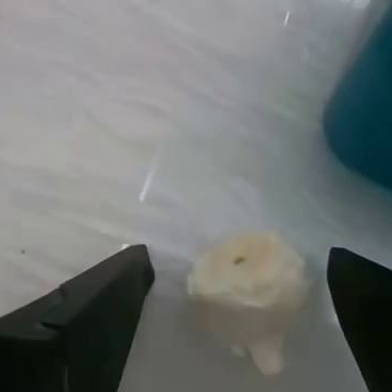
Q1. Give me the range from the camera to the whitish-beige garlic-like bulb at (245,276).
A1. 9 cm

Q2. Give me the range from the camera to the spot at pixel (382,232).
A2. 11 cm

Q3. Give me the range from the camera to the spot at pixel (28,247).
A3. 10 cm

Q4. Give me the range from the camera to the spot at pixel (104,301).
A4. 7 cm

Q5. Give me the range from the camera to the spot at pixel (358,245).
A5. 11 cm

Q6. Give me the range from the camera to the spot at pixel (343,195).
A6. 12 cm

